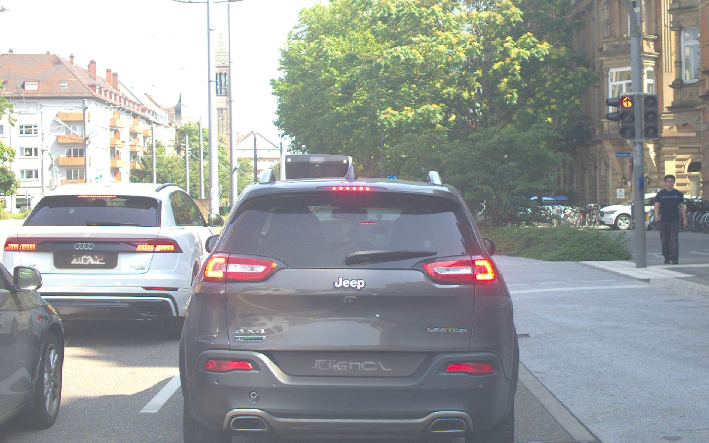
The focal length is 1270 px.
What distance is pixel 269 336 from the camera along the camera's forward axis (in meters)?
6.32

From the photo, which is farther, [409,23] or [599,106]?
[599,106]

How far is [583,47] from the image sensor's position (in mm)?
68153

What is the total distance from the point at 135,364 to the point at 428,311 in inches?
226

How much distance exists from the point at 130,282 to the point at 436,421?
6.70 metres

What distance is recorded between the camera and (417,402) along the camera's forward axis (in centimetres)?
627

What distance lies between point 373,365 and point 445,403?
41cm

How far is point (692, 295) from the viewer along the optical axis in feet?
56.5

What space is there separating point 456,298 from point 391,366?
469 millimetres

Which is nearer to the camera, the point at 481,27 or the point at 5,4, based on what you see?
the point at 5,4

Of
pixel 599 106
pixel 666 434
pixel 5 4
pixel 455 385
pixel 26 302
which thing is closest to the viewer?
pixel 455 385

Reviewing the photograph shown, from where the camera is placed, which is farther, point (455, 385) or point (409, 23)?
point (409, 23)

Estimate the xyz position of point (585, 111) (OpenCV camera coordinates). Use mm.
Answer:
(13652, -6164, 74177)

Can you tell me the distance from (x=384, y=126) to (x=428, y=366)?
6060cm

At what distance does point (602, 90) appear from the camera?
68458 mm

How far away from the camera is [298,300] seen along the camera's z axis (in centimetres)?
630

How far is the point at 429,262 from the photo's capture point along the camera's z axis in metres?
6.37

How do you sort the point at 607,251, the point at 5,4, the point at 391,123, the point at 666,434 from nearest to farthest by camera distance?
the point at 666,434 → the point at 5,4 → the point at 607,251 → the point at 391,123

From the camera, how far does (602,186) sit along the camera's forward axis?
6871 centimetres

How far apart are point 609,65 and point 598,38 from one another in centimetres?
550

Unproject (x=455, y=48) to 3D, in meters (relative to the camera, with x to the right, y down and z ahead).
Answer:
(5.02, -8.14, 61.40)

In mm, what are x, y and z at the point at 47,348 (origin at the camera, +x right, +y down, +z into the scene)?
(-1888, 806, 7830)

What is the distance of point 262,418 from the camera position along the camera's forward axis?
628 cm
